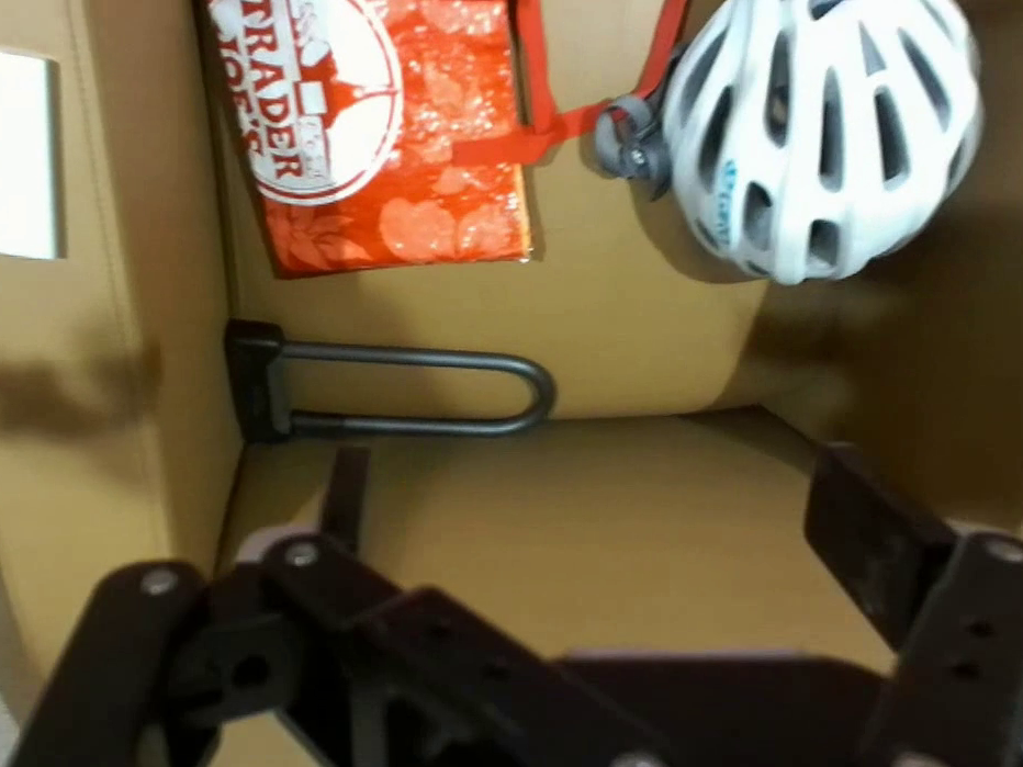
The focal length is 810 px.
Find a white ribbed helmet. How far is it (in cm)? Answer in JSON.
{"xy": [823, 105], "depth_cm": 50.7}
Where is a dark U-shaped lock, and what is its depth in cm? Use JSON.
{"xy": [258, 347], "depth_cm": 66.9}
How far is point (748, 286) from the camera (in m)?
0.696
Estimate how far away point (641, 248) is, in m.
0.660
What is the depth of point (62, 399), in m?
0.429
